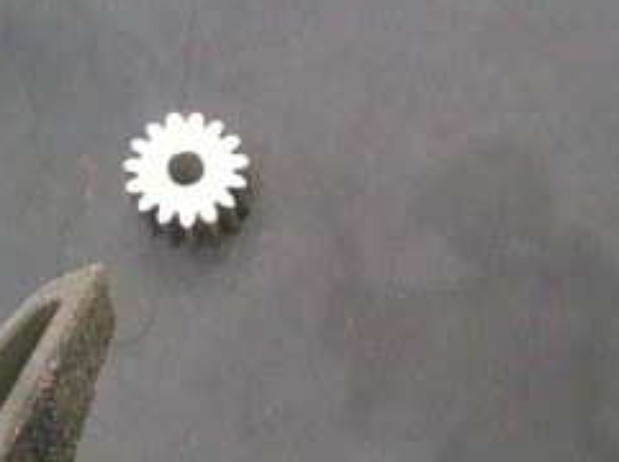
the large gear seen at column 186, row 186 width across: 48 millimeters
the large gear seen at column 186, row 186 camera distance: 366 millimeters
